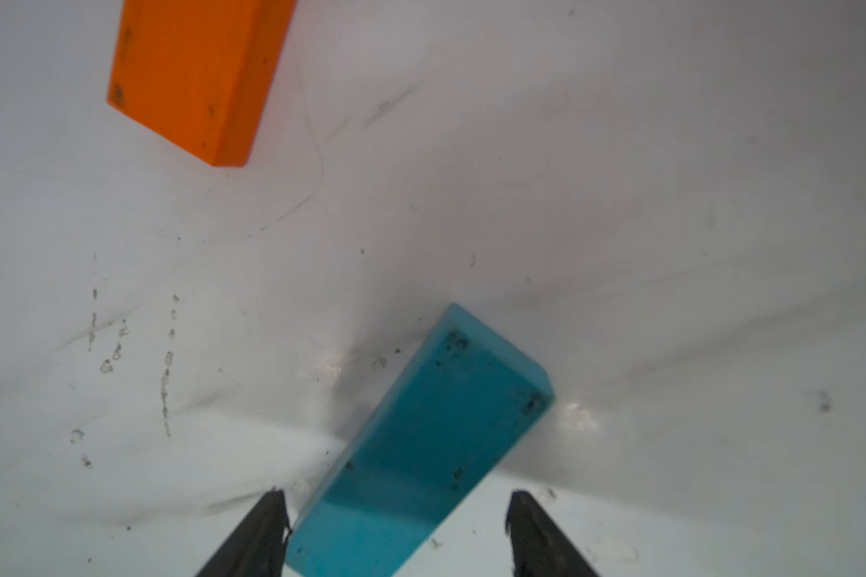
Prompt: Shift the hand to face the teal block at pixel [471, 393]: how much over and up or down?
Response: 1.7 centimetres right and 3.3 centimetres up

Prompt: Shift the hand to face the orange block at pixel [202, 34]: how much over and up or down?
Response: 4.0 centimetres left and 10.0 centimetres up

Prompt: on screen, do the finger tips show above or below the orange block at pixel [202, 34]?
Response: below

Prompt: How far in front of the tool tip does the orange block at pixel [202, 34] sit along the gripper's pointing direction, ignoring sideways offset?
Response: 2.9 centimetres

